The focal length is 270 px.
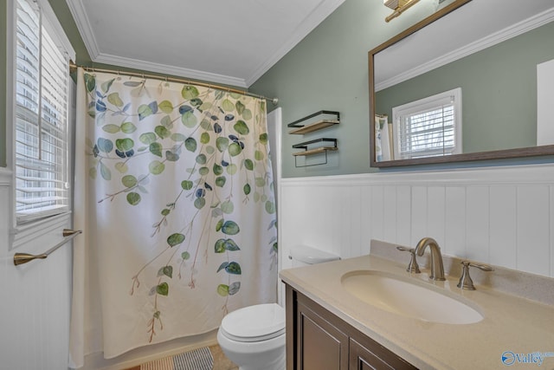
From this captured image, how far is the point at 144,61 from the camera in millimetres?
2391

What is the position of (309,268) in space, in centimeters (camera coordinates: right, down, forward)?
(14, 36, 117)

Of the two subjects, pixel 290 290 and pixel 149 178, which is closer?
pixel 290 290

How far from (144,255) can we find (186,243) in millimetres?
282

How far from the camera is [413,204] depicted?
1.20 m

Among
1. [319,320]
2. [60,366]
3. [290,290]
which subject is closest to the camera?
[319,320]

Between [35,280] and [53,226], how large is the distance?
29 centimetres

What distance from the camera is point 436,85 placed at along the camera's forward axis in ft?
3.60

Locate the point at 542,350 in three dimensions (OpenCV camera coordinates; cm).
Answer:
(58, 36, 59)

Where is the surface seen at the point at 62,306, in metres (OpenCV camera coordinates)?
(-1.18, 0.67, 1.48)

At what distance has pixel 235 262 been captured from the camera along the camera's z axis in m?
2.17

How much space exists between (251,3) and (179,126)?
3.09 ft

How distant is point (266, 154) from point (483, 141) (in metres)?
1.57

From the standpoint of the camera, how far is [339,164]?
162 cm

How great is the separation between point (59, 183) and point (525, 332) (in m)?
1.93

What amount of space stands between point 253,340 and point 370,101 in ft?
4.53

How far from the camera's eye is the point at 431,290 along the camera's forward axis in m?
0.97

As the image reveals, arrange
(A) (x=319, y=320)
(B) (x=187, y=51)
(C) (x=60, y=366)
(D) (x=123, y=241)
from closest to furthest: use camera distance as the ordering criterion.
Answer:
(A) (x=319, y=320) < (C) (x=60, y=366) < (D) (x=123, y=241) < (B) (x=187, y=51)

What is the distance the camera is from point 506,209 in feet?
2.98

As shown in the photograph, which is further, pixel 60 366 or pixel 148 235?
pixel 148 235

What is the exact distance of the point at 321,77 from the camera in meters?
1.78

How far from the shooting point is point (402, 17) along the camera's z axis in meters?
1.26

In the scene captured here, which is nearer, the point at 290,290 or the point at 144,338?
the point at 290,290
